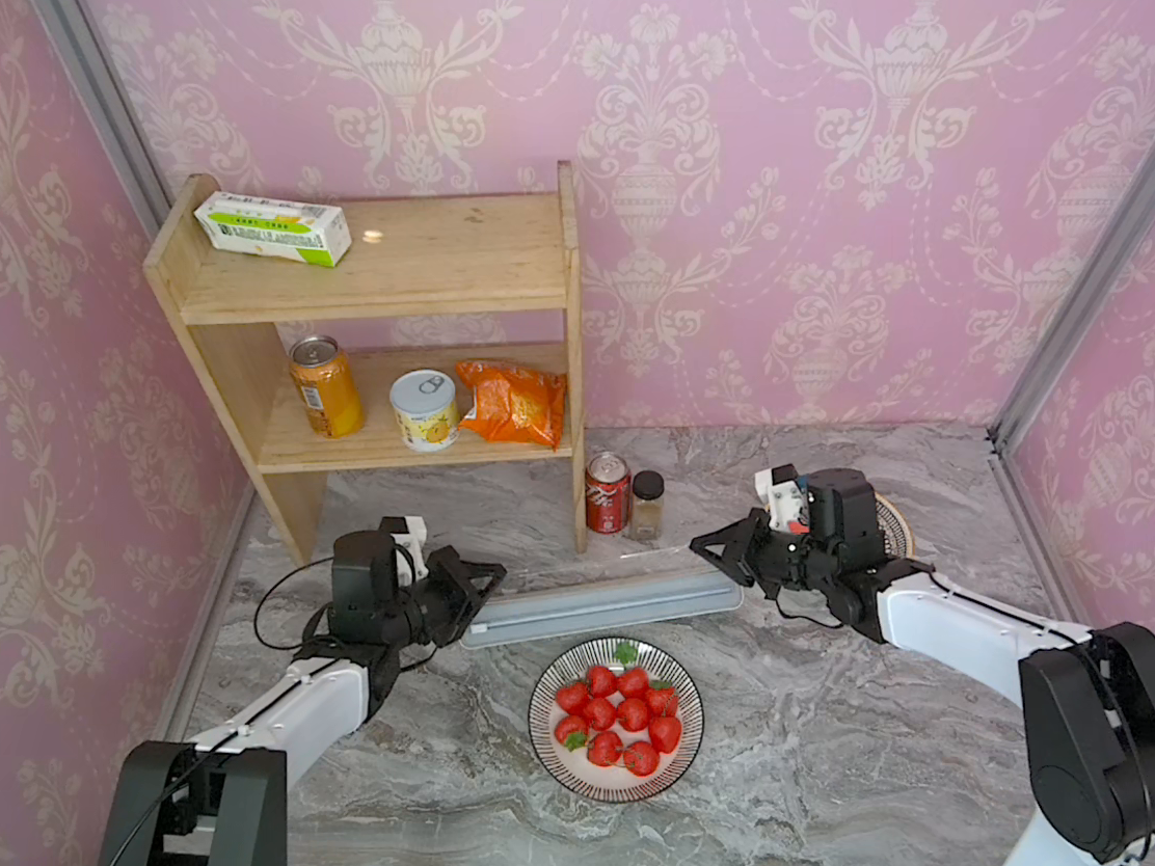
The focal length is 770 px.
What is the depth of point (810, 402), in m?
1.22
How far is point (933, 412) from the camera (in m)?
1.25
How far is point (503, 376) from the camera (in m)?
0.90
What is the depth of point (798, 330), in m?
1.12
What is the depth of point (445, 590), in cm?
80.1
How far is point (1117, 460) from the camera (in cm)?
101.3
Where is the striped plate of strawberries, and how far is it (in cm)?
(575, 772), 87.2 cm
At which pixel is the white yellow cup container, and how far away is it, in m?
(427, 406), 0.880 m
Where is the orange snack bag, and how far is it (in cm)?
(509, 405), 90.0 cm
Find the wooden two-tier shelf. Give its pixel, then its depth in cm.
(229, 324), 74.1 cm
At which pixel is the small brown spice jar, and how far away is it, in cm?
(648, 486), 103.8 cm
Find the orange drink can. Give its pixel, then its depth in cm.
(328, 381), 85.0 cm
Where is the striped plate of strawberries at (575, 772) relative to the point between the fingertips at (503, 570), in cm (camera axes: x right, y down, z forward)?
8.5, 22.6, -2.1
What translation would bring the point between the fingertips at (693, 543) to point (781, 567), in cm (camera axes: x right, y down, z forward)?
7.9, 2.0, -10.3
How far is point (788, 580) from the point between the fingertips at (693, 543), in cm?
13.8
